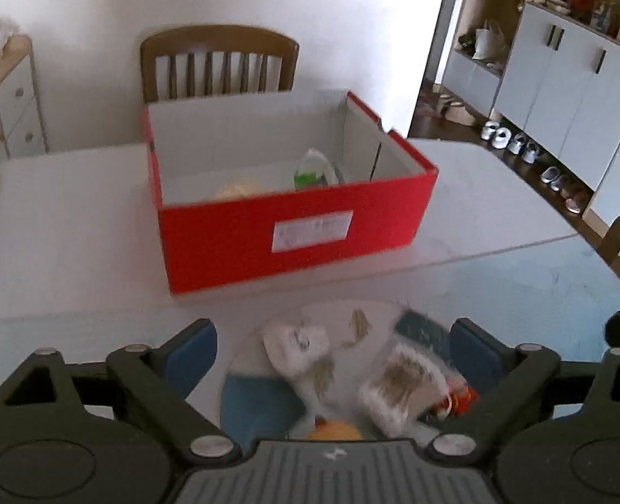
Q1. checking depth order, the green-white packet @ (314, 172) or the red open box @ (294, 233) nearer the camera?
A1. The red open box

Q2. How much greater is the camera distance to the surface at (47, 36) than to the surface at (31, 272)? Report lengths in millimeters.
A2. Approx. 495 mm

Q3. Of the surface at (54, 160) and the surface at (356, 409), which sits deeper in the scene?
A3. The surface at (54, 160)

Q4. Which one is deeper in the image, the surface at (412, 243) or the surface at (571, 71)?
A4. The surface at (571, 71)

